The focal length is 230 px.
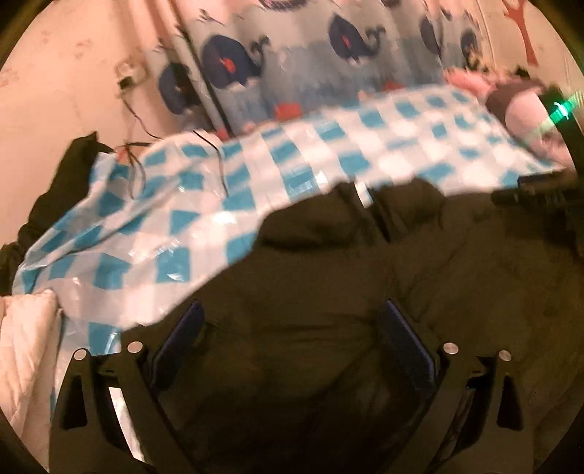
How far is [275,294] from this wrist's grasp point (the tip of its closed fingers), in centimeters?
5.7

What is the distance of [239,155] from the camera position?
0.502m

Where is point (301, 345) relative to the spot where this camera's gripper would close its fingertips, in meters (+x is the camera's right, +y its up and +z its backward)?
(0.008, -0.041, -0.015)

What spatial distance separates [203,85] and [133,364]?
0.783 m

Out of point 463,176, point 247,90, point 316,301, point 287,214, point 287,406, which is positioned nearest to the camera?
point 287,406

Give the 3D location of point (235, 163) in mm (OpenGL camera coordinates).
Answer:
(-126, 173, -489)

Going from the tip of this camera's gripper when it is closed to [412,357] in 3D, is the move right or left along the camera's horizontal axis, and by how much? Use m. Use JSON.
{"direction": "right", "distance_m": 0.051}

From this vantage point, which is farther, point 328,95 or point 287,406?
point 328,95

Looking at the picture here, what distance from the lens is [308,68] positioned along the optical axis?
0.621m

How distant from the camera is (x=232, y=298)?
0.620 feet

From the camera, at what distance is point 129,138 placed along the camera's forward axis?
0.670 m

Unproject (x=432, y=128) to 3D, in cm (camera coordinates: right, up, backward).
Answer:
(31.7, 24.7, -38.7)

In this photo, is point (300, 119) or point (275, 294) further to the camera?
point (300, 119)

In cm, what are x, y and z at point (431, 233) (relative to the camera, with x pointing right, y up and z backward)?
(14.3, 0.5, -19.7)

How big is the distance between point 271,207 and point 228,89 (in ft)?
1.738

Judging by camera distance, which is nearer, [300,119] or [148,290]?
[148,290]

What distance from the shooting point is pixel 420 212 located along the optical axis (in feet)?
0.738

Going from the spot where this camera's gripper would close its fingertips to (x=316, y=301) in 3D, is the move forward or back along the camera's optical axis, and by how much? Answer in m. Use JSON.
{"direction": "forward", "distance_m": 0.042}

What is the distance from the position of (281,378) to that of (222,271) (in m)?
0.124

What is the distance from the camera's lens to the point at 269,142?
494 mm

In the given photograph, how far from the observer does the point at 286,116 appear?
0.706 meters

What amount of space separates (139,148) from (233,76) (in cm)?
40.4

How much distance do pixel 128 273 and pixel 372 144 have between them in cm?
49.8

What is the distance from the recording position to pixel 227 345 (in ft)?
0.511

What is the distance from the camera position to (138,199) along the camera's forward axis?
34.5 centimetres

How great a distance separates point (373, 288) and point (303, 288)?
0.193 ft

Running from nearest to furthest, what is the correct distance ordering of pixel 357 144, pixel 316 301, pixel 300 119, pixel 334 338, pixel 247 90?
pixel 334 338
pixel 316 301
pixel 357 144
pixel 300 119
pixel 247 90
